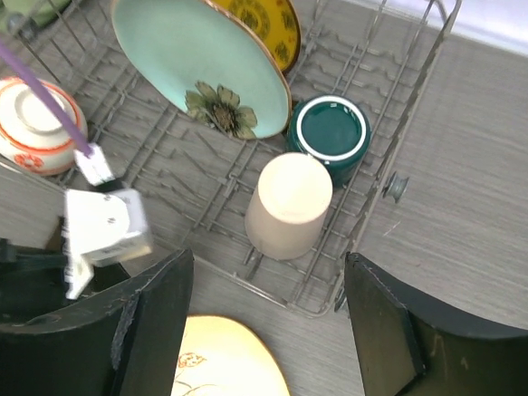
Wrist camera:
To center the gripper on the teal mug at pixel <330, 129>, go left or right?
right

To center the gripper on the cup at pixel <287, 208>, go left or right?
right

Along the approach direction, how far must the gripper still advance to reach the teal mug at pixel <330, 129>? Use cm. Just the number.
21.2

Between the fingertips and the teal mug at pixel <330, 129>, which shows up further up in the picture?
The teal mug at pixel <330, 129>.

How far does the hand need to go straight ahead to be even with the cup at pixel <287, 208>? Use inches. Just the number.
4.1

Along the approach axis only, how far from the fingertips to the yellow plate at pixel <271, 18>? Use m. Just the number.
0.351

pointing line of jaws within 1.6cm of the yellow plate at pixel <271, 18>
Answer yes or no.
No.

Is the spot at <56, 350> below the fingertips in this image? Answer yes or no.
Yes.

